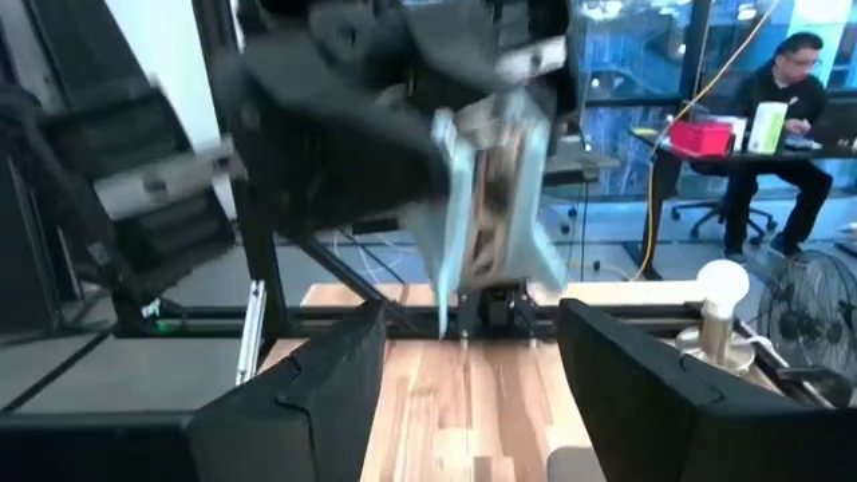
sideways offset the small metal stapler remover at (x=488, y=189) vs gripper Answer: Right by 0.1cm
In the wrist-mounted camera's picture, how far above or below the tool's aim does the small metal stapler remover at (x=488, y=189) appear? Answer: Up by 3.2cm
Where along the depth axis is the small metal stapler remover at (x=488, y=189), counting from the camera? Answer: 9.7cm
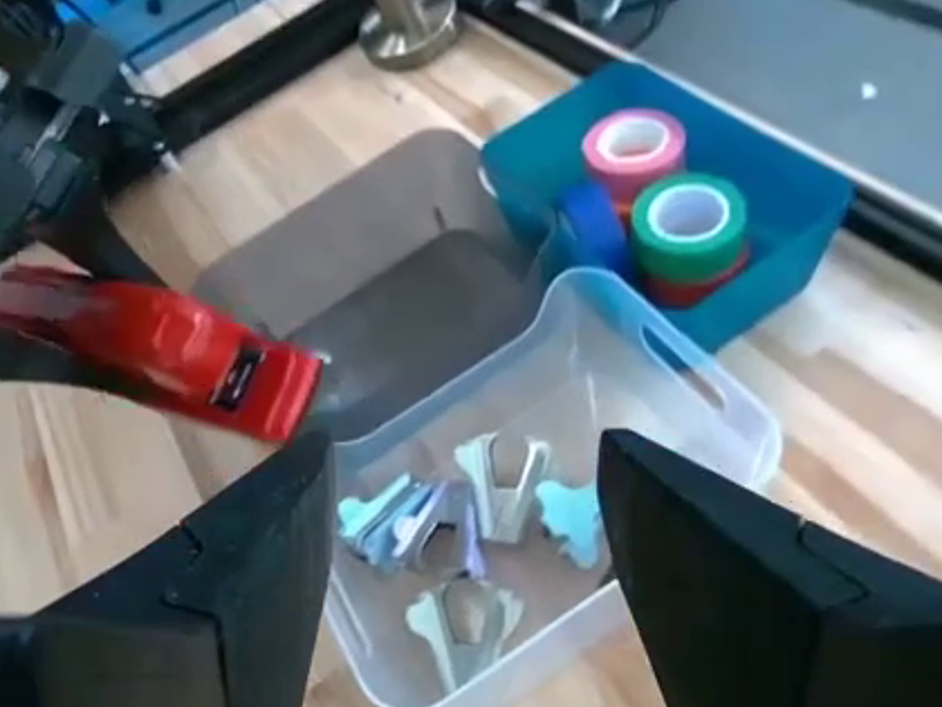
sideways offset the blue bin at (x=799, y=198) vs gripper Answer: Right by 20.4cm
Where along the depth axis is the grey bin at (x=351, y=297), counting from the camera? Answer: 51.4cm
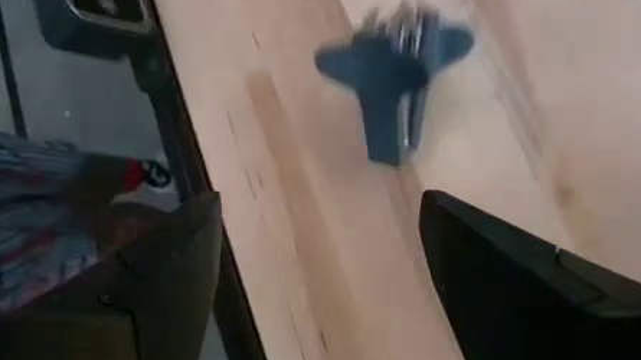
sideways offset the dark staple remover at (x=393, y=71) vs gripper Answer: Right by 2.2cm
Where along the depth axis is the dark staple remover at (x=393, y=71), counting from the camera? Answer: 13.8cm
